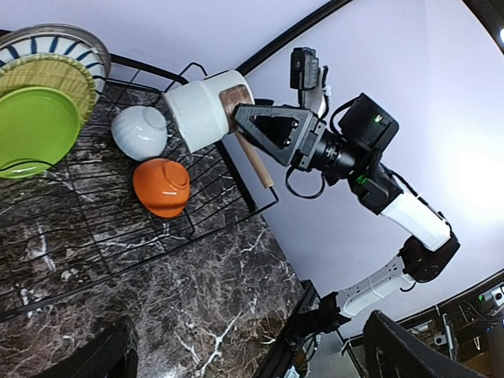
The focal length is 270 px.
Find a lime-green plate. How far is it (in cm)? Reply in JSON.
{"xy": [39, 117], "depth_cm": 26.0}
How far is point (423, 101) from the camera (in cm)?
64.3
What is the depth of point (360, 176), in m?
0.353
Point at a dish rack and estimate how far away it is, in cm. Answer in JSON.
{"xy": [77, 230], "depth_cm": 34.0}
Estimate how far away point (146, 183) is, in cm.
43.4
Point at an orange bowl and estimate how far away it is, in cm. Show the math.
Location: (161, 180)
Edges: (161, 158), (161, 216)
Size in pixels = 216 - 158 = 58 px
Real size: about 10.2 cm
Depth = focal length * real size / size in pixels = 270 * 10.2 / 58 = 47.5 cm
